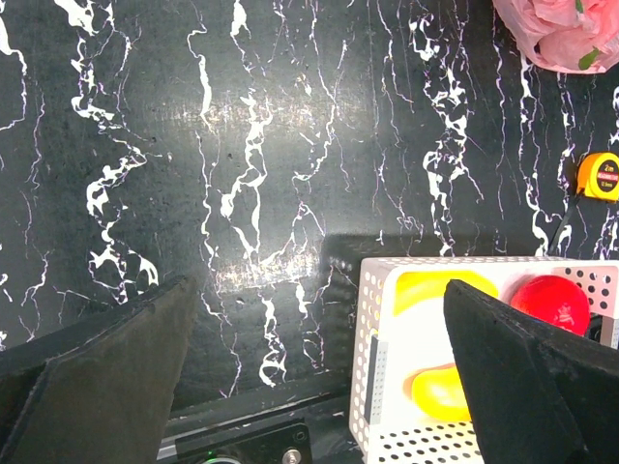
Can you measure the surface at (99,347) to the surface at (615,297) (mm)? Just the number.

516

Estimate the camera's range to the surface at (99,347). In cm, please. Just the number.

8.8

